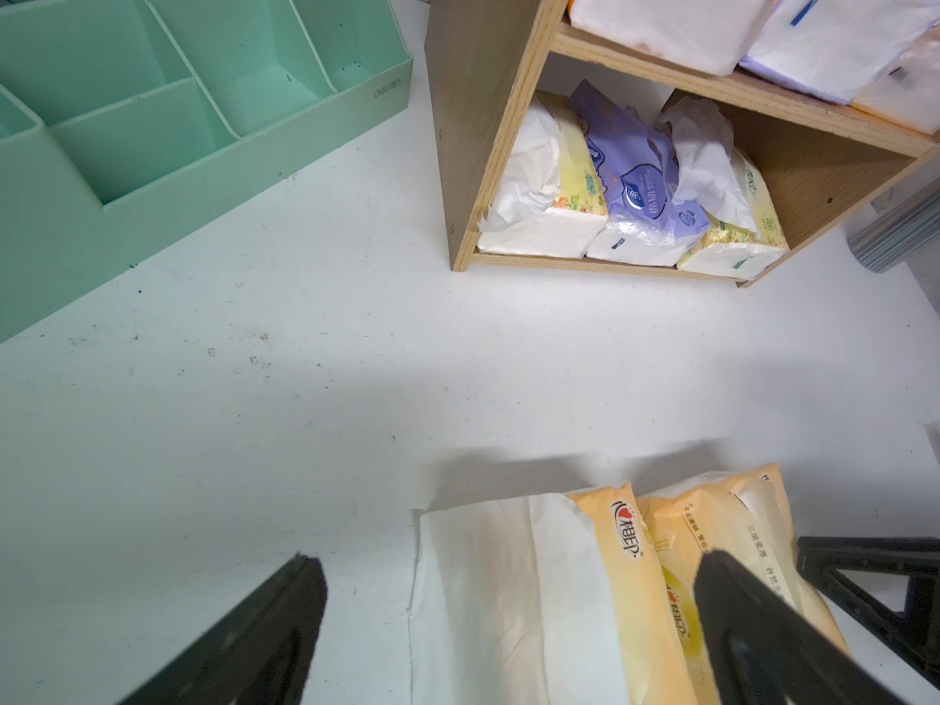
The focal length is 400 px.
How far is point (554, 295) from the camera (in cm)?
33.5
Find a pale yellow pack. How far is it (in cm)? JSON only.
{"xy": [658, 681], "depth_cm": 16.7}
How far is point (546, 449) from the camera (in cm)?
27.7
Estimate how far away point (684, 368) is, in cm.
35.2
